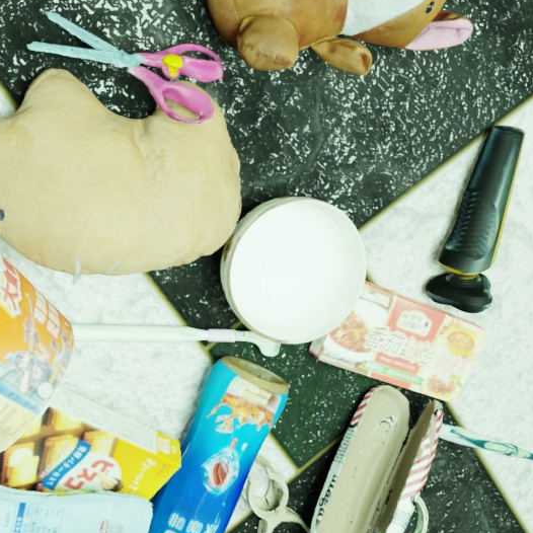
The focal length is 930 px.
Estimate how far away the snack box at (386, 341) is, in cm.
81.8
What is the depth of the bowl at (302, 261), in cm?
72.5
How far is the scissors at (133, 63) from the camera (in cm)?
62.2
